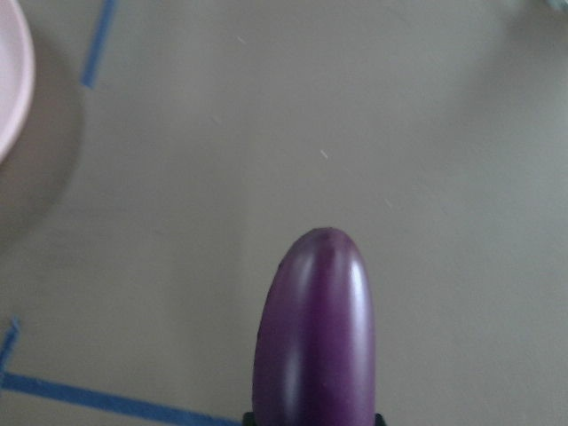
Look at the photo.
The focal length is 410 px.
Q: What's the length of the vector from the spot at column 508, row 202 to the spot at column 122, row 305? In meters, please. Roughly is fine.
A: 0.29 m
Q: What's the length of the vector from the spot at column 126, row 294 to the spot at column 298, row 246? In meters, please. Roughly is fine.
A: 0.16 m
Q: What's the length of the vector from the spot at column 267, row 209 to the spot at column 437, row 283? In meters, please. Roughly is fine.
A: 0.13 m
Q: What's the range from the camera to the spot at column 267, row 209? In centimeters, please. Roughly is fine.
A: 30 cm
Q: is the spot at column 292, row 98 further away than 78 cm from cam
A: no
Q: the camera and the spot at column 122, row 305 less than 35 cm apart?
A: yes
